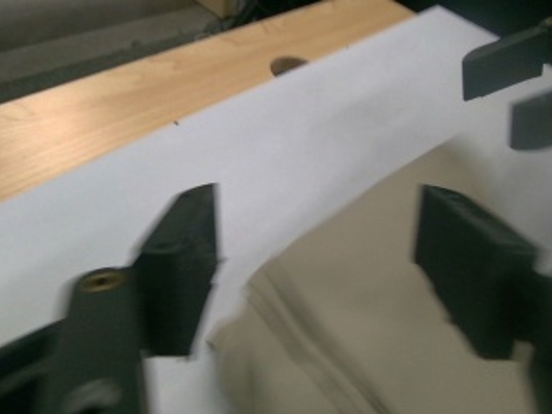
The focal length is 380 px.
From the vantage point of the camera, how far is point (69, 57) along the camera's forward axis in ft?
4.467

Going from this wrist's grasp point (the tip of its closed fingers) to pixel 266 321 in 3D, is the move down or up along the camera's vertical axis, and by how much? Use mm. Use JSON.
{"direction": "down", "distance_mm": 47}

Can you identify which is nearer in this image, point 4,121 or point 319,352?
point 319,352

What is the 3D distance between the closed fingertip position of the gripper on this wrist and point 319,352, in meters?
0.084

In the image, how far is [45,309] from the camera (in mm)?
167

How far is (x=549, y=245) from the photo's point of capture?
0.810 ft

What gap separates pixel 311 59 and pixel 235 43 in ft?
0.252

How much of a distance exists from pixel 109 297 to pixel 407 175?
0.233 meters

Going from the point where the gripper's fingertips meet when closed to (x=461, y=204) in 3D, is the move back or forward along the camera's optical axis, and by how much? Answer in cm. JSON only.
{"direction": "back", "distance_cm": 2.7}

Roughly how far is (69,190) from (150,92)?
0.126 metres

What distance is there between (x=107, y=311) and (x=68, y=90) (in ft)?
0.919

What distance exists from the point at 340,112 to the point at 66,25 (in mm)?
1616

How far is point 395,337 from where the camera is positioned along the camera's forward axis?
18.2cm

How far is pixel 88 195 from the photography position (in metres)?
0.208

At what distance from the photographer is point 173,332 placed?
76mm

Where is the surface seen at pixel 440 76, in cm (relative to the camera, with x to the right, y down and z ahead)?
(15.8, -12.5, 35.7)

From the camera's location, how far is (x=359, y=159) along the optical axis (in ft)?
0.872

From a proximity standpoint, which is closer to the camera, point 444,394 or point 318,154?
point 444,394

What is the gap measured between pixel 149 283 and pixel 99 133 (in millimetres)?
226

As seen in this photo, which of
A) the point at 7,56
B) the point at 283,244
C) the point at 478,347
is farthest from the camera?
the point at 7,56

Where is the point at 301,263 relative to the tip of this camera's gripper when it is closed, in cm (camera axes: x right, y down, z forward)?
(0.3, 2.2, 8.6)

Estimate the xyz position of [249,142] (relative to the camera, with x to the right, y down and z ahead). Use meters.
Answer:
(-0.018, -0.044, 0.257)

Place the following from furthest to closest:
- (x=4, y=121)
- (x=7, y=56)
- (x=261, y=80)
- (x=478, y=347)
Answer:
(x=7, y=56) > (x=261, y=80) > (x=4, y=121) > (x=478, y=347)

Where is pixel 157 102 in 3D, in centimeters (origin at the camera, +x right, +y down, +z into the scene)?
(-9.3, -8.2, 29.6)

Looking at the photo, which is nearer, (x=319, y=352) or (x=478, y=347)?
(x=478, y=347)

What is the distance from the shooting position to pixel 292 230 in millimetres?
218

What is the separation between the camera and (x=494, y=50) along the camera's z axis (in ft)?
0.607
